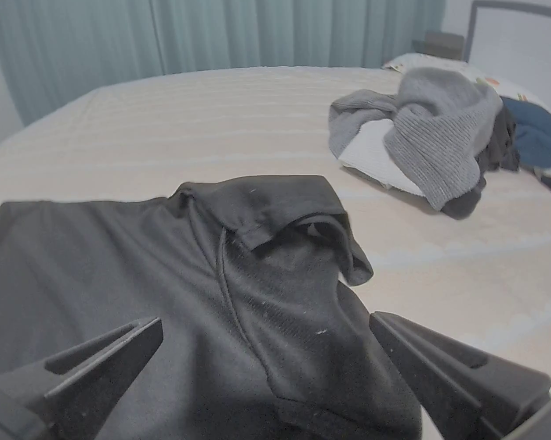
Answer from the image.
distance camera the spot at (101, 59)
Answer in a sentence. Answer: The distance from the camera to the spot at (101, 59) is 101.7cm.
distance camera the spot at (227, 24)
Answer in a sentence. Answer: The distance from the camera to the spot at (227, 24) is 97.5cm.
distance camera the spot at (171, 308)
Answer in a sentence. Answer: The distance from the camera to the spot at (171, 308) is 13.0cm.
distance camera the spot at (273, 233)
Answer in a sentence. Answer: The distance from the camera to the spot at (273, 233) is 13.3cm.
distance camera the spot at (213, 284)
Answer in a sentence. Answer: The distance from the camera to the spot at (213, 284) is 14.2cm.
